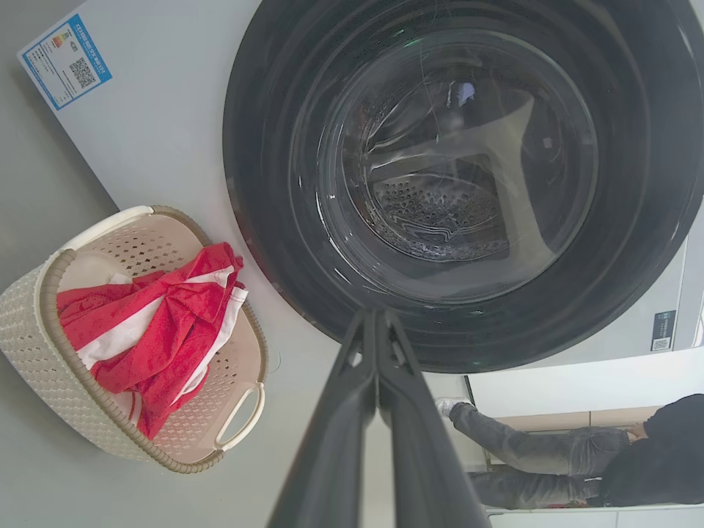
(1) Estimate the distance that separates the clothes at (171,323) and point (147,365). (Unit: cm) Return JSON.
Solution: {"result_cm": 3.9}
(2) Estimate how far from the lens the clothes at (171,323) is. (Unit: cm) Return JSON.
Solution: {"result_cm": 31.4}
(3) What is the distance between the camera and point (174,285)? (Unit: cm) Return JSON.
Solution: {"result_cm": 32.3}
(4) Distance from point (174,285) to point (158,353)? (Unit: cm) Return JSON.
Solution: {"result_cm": 6.0}
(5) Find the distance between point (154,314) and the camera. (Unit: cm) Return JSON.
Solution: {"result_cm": 30.9}
